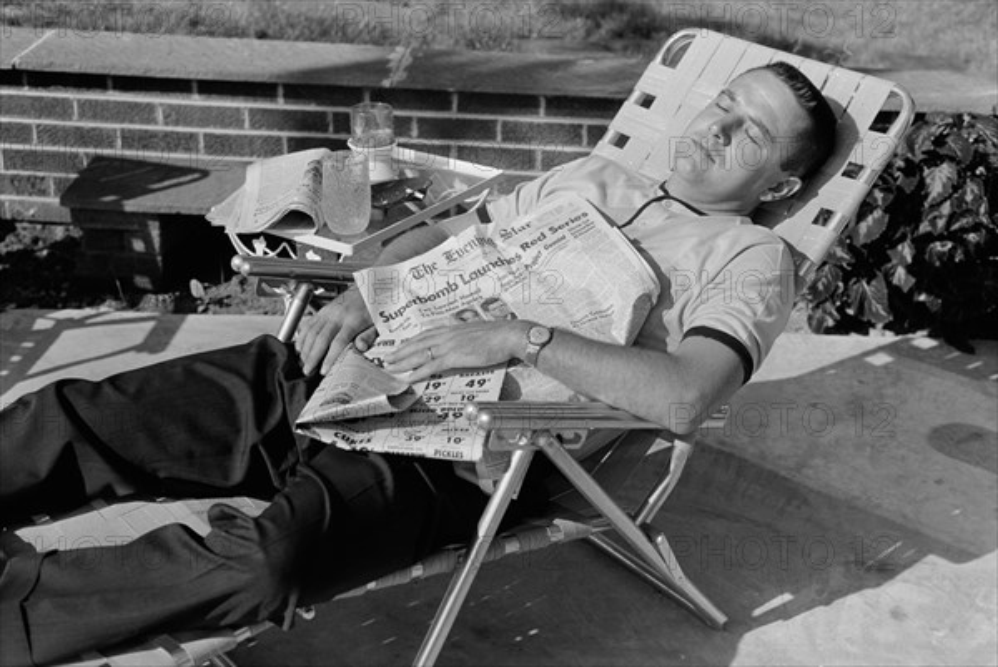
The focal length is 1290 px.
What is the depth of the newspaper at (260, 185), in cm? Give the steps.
Endpoints: (205, 217), (320, 210)
Real size ≈ 31.6 cm
Apparent size = √((320 - 205)² + (217 - 210)²) = 115 px
Depth = focal length × real size / apparent size = 1290 × 31.6 / 115 = 354.5 cm
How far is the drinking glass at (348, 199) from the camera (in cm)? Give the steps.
Endpoints: (345, 151), (345, 237)
Real size ≈ 23.2 cm
Apparent size = 237 - 151 = 86 px
Depth = focal length × real size / apparent size = 1290 × 23.2 / 86 = 348.0 cm
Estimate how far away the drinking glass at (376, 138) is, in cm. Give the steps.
Endpoints: (367, 102), (376, 184)
Real size ≈ 24.5 cm
Apparent size = √((376 - 367)² + (184 - 102)²) = 82 px
Depth = focal length × real size / apparent size = 1290 × 24.5 / 82 = 385.4 cm
